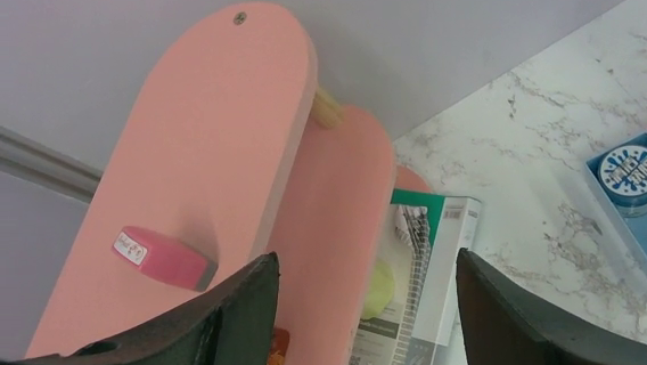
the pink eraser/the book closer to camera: The pink eraser
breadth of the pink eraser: 26 mm
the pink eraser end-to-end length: 60 mm
